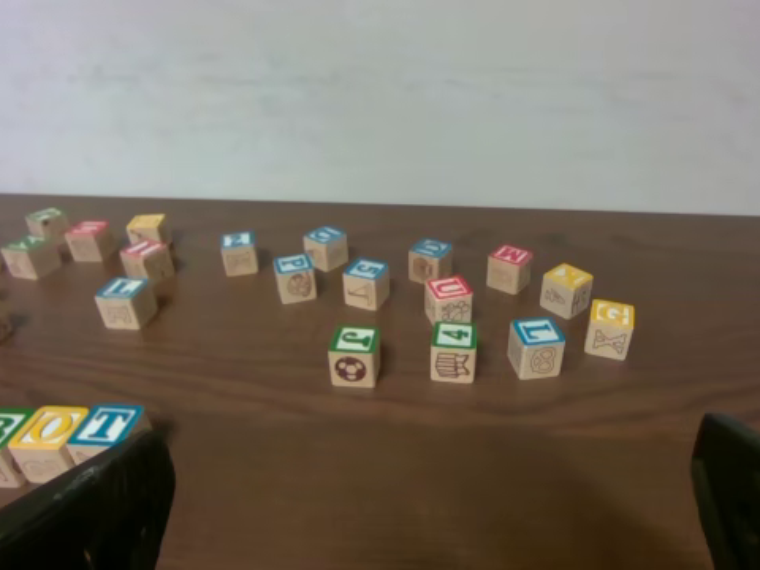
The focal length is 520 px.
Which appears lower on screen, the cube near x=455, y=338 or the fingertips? the fingertips
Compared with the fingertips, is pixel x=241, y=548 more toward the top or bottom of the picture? bottom
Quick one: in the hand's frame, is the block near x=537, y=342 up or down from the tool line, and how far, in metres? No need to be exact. down 0.11 m
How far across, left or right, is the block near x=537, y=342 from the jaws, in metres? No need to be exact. right 0.08 m
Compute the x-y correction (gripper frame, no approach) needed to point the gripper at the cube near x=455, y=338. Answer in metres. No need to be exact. right 0.02 m, down 0.11 m
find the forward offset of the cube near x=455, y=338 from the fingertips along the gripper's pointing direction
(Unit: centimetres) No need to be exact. 23 cm
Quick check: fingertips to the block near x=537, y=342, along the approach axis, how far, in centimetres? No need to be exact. 23 cm
